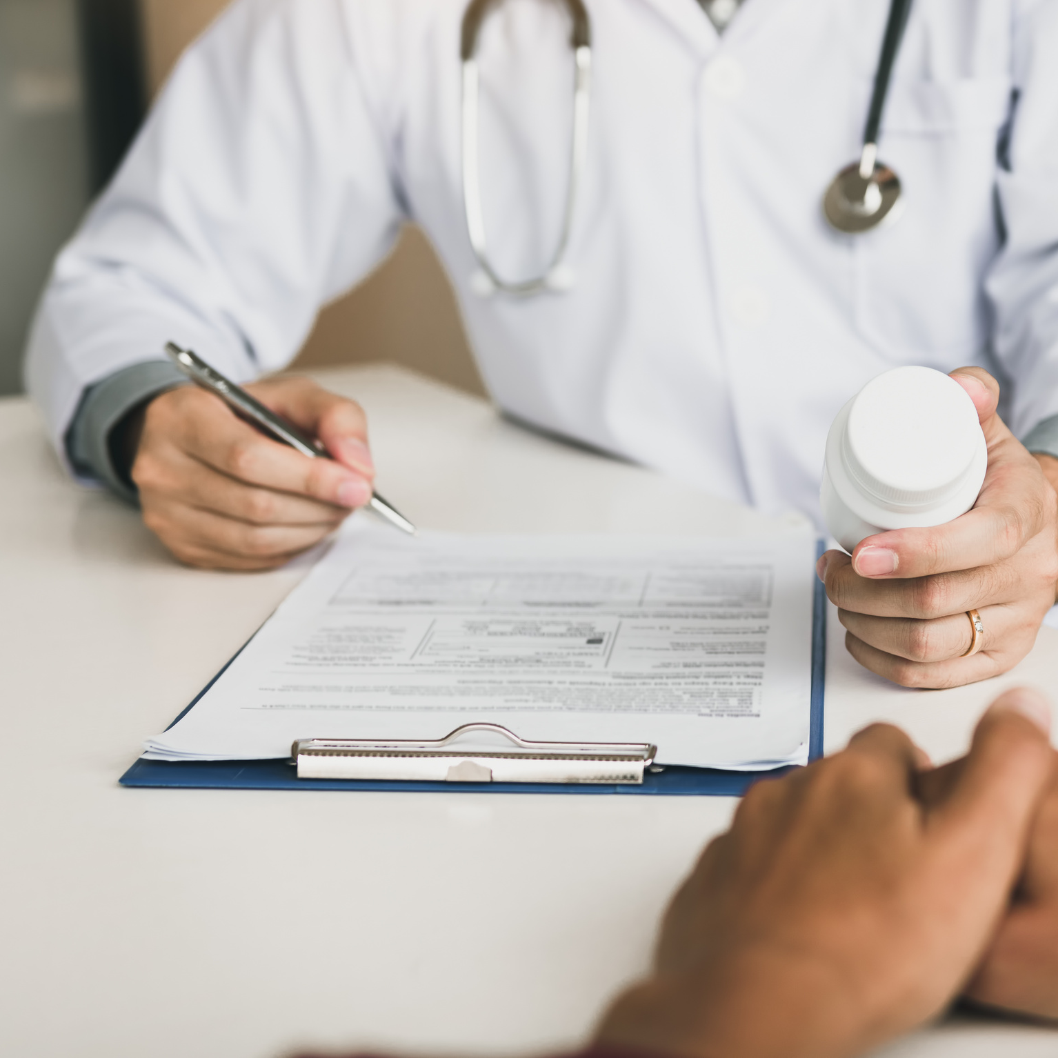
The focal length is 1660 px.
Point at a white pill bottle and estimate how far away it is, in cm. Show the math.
Location: (902, 456)
Opposite edges: (830, 535), (962, 389)
Size in the image = sqrt((962 - 830)^2 + (535 - 389)^2) = 197 px
Real size ≈ 6.1 cm
Distance from the camera = focal length * real size / size in the image = 1660 * 6.1 / 197 = 51.4 cm
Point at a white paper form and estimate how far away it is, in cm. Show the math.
Location: (527, 646)
Opposite edges: (147, 746), (808, 632)
Size in the image = sqrt((808 - 147)^2 + (746 - 632)^2) = 671 px
Real size ≈ 23.5 cm
Distance from the camera = focal length * real size / size in the image = 1660 * 23.5 / 671 = 58.1 cm
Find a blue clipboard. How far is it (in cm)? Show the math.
Location: (653, 779)
Opposite edges: (120, 784), (819, 732)
Size in the image = sqrt((819 - 120)^2 + (784 - 732)^2) = 701 px
Real size ≈ 21.2 cm
Distance from the camera = focal length * real size / size in the image = 1660 * 21.2 / 701 = 50.2 cm
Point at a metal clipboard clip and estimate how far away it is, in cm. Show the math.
Location: (472, 759)
Opposite edges: (291, 755), (653, 759)
Size in the image = sqrt((653 - 291)^2 + (759 - 755)^2) = 362 px
Real size ≈ 10.8 cm
Distance from the camera = focal length * real size / size in the image = 1660 * 10.8 / 362 = 49.5 cm
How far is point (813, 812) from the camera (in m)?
0.418
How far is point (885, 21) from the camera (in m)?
0.840
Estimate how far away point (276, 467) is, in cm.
67.9
